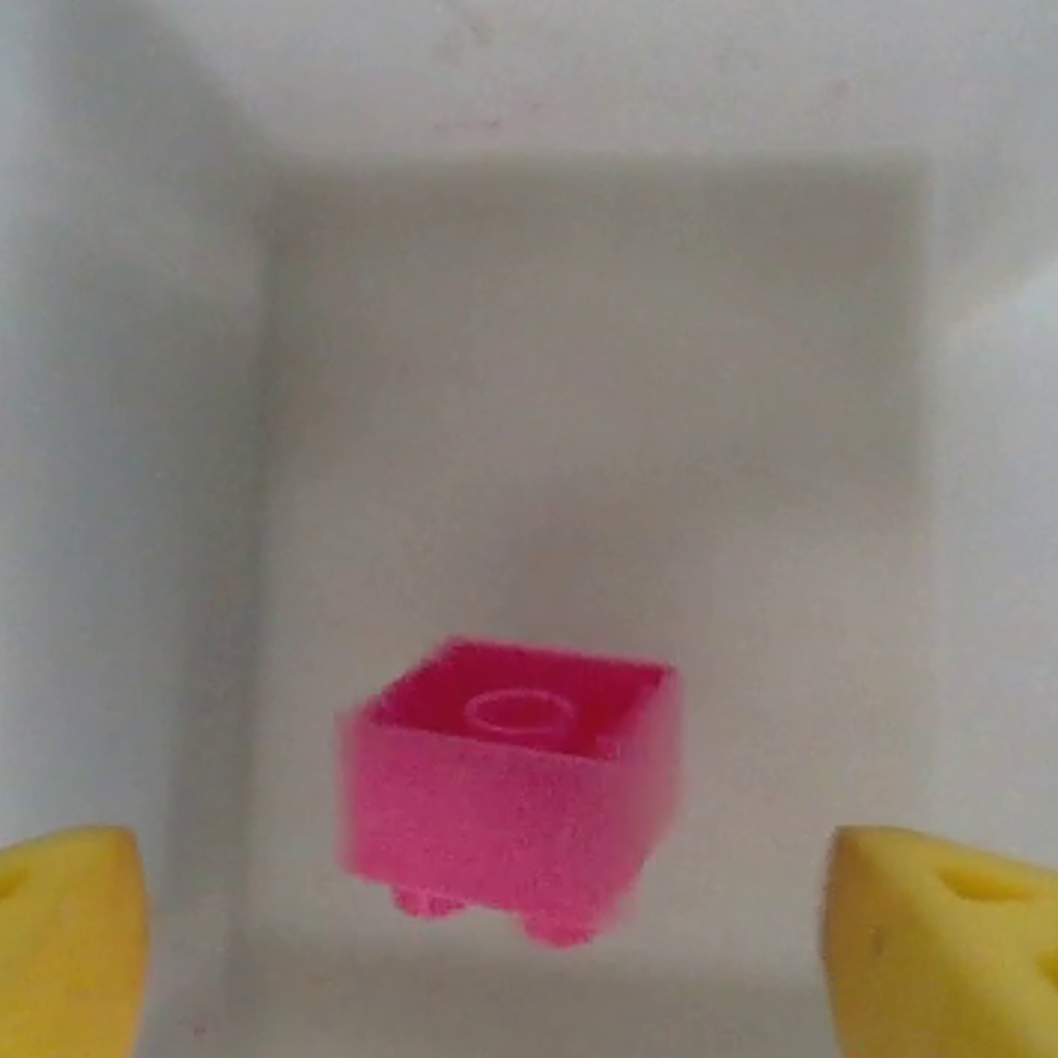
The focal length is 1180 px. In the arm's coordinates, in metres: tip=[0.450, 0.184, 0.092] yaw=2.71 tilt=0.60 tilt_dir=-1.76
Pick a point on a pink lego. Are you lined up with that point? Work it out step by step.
Pink lego: at (514, 773)
Spot straight below the gripper: (546, 793)
Gap right in the image ~ -0.004 m
Gap up in the image ~ 0.002 m
Image right, in the arm's axes = (cos(yaw), sin(yaw)) = (cos(2.71), sin(2.71)) = (-0.908, 0.418)
Image up, in the arm's axes = (-sin(yaw), cos(yaw)) = (-0.418, -0.908)
Move = gap right * image right + gap up * image up = -0.004 * (-0.908, 0.418) + 0.002 * (-0.418, -0.908) = (0.003, -0.003) m
Target = tip + move = (0.450, 0.184) + (0.003, -0.003) = (0.453, 0.181) m
Length of the move = sqrt(0.003**2 + (-0.003)**2) = 0.004 m
Lined up (within 0.02 m)? 0.004 < 0.02, so yes
